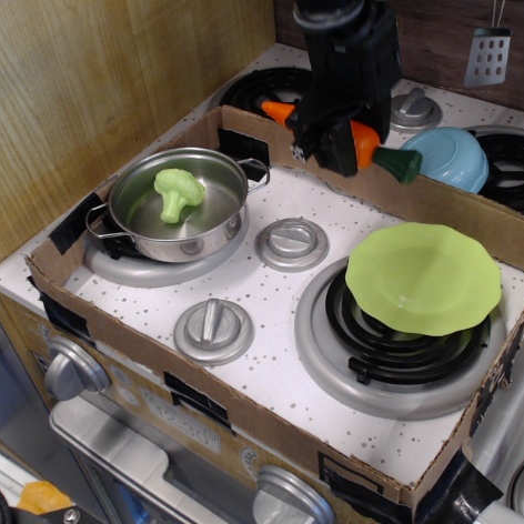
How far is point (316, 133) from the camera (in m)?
0.405
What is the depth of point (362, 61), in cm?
36.8
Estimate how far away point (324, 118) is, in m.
0.404
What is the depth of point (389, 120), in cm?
44.9
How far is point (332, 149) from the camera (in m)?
0.415
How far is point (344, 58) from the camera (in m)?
0.376
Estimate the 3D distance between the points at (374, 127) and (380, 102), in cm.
2.4
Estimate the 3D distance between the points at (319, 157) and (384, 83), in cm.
7.5
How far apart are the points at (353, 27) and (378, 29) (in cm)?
1.3
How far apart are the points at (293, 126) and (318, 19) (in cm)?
5.9
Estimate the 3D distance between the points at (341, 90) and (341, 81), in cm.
0.6
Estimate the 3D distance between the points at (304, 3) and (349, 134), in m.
0.084
